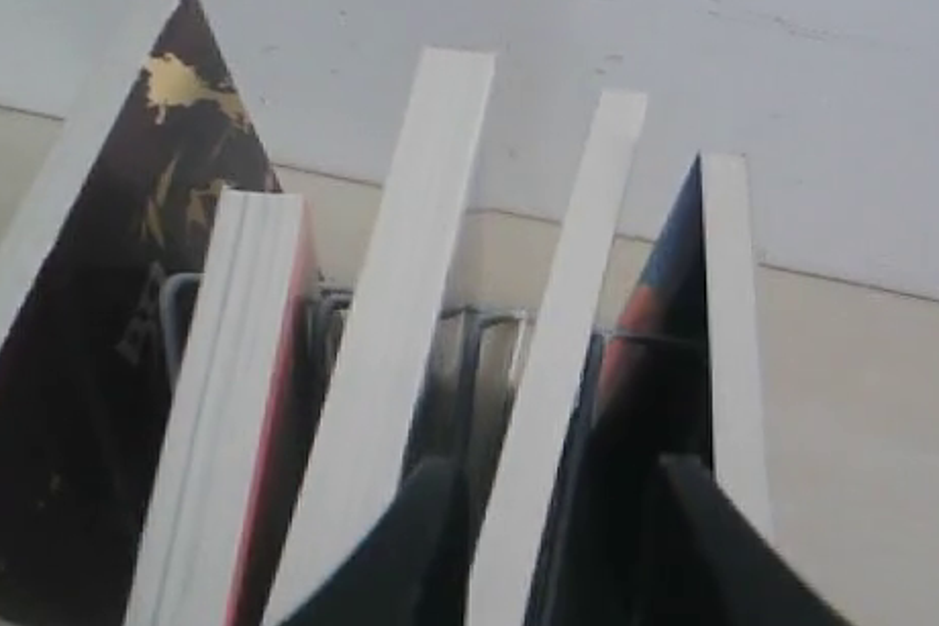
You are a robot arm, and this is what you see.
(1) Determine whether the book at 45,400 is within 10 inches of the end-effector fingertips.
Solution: yes
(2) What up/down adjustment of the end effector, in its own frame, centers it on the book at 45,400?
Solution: 1.3 inches down
